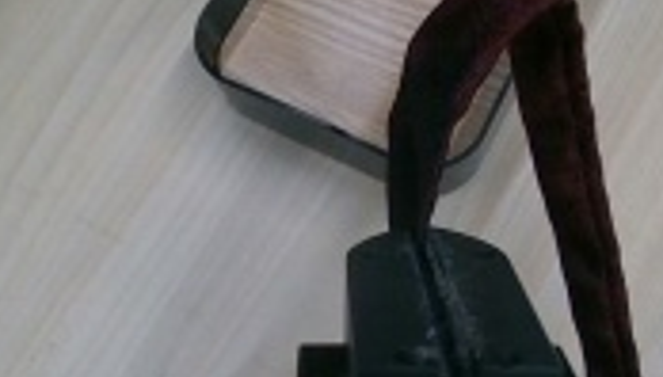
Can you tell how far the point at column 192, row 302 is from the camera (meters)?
Roughly 0.273m from the viewpoint.
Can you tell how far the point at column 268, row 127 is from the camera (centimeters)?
Somewhere near 28.9cm.
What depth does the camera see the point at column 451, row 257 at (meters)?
The point at column 451, row 257 sits about 0.116m away.
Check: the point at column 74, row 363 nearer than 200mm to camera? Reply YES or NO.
NO
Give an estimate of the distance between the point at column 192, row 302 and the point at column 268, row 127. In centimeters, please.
About 6.5cm apart.
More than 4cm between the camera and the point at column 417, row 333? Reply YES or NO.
YES
